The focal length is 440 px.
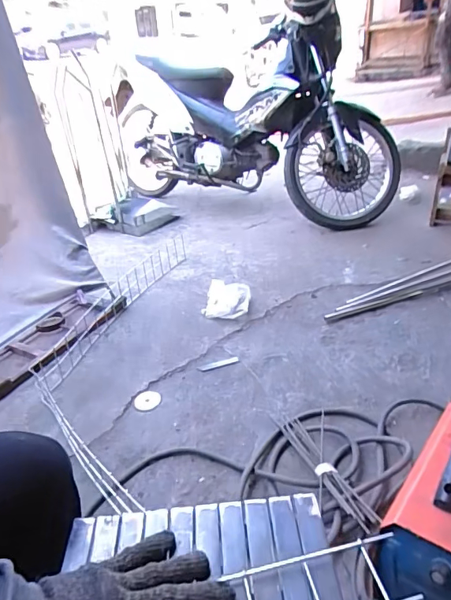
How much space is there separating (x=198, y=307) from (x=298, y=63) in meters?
1.115

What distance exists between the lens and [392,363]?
1.242 meters

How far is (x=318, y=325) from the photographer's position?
1422 mm

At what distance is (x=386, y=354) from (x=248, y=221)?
46.88 inches

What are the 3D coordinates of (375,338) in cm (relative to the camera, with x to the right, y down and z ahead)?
(45.5, 11.8, 134.4)

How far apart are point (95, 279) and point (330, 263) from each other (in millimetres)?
904

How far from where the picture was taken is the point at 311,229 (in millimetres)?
2067

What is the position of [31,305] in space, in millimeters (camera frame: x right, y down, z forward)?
(-602, 16, 1382)

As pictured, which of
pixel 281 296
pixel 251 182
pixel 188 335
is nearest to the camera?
pixel 188 335

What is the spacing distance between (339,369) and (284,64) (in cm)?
139.1

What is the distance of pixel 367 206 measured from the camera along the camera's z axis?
2.055 metres

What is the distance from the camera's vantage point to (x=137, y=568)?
39.4cm

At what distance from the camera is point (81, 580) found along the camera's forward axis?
37.6 cm

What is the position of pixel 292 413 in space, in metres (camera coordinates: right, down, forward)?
(0.164, 0.278, 1.082)

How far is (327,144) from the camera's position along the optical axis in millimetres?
1942

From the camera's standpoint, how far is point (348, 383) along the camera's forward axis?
1.190m

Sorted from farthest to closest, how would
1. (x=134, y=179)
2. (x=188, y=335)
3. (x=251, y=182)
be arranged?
1. (x=134, y=179)
2. (x=251, y=182)
3. (x=188, y=335)

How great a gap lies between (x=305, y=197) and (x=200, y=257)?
597 mm

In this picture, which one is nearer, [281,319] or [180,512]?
[180,512]

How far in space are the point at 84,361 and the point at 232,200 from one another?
60.79 inches

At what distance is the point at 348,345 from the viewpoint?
133.6 centimetres

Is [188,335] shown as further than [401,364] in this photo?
Yes

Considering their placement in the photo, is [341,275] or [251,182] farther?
[251,182]
